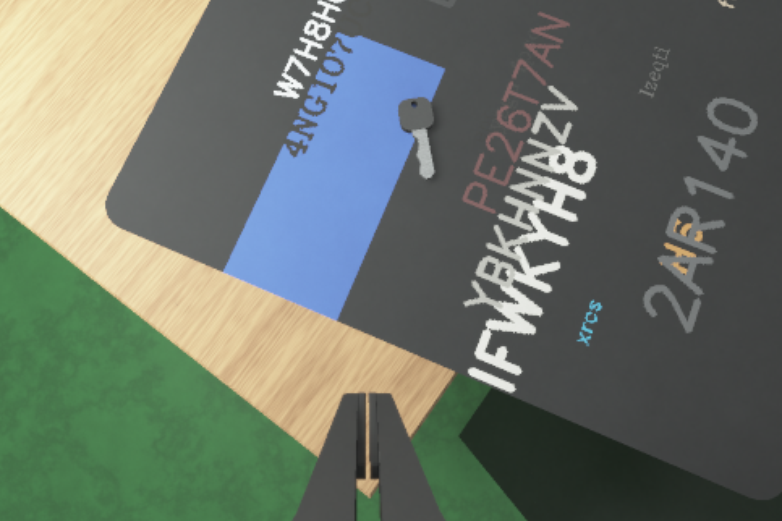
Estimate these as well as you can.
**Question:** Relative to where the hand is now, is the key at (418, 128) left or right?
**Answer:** right

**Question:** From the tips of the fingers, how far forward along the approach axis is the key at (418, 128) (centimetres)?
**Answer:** 14.6 cm

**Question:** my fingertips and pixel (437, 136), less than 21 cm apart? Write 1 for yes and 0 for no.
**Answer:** 1

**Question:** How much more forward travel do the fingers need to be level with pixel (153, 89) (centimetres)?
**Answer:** 16.6 cm

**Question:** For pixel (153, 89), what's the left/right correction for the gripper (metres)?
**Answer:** left by 0.128 m

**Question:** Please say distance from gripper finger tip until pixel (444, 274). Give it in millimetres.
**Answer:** 111 mm

